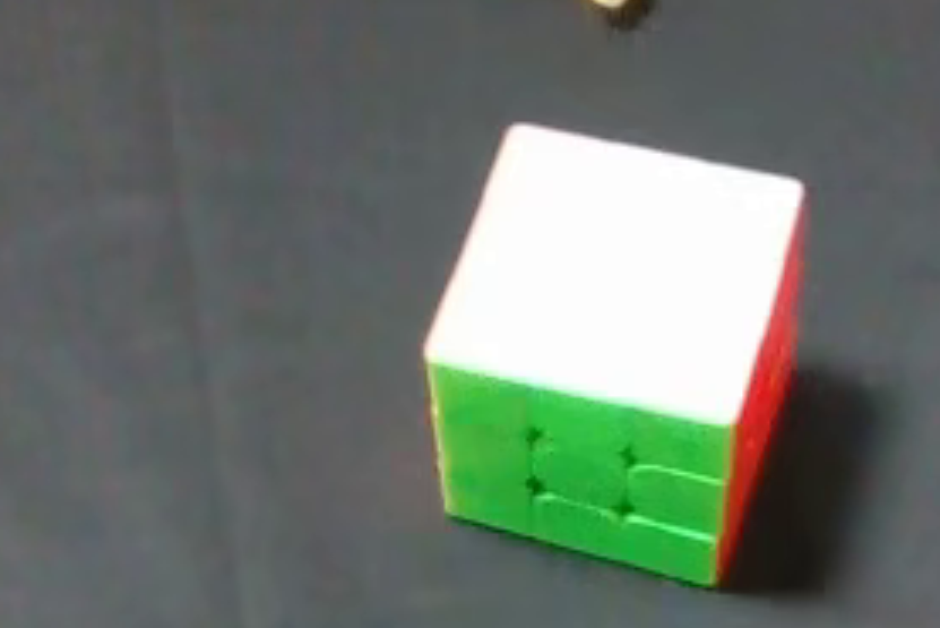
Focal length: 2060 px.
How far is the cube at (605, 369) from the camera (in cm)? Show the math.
True size ~ 7.5 cm
Edges: (557, 544), (665, 155)
Apparent size = sqrt((665 - 557)**2 + (544 - 155)**2) = 404 px
Depth = focal length * true size / apparent size = 2060 * 7.5 / 404 = 38.2 cm
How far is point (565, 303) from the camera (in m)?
0.362
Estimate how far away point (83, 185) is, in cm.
44.7
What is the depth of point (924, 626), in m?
0.392
